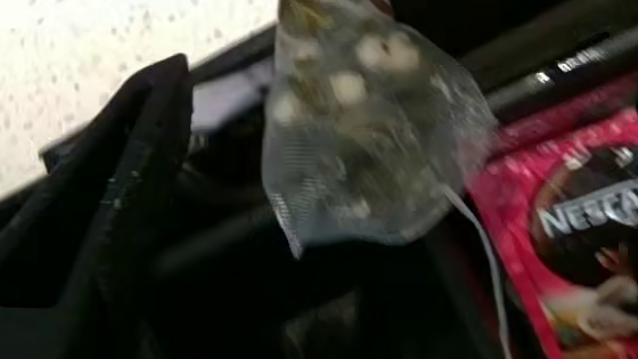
Of the tea bag near column 360, row 127 and the red packet near column 594, row 236, the shallower in depth is the tea bag.
Measured point to point, the tea bag near column 360, row 127 and the red packet near column 594, row 236 are 3.1 in apart.
The range from the camera to the spot at pixel column 566, row 321 is 7.5 in.
From the viewpoint of this photo, the spot at pixel column 64, row 46 is 11.7 in away.
In terms of distance to the camera, between the spot at pixel column 458, row 90 and the spot at pixel column 68, row 94 the larger belongs to the spot at pixel column 68, row 94.
